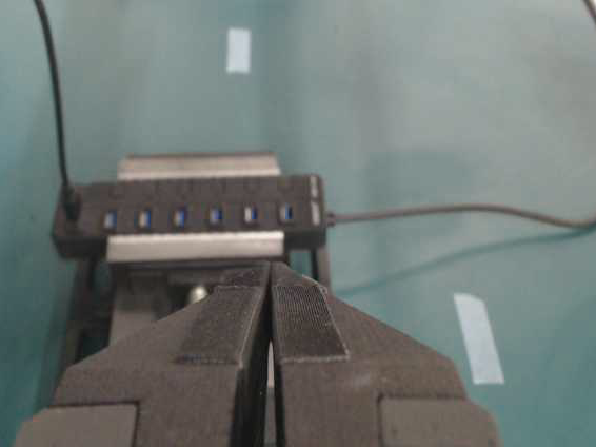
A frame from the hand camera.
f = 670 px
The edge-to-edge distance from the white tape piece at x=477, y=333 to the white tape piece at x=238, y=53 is 26.2 cm.
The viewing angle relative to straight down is 39 degrees.
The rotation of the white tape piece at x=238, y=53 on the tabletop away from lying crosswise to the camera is 88 degrees.
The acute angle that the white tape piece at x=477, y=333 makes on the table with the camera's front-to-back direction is 5 degrees.
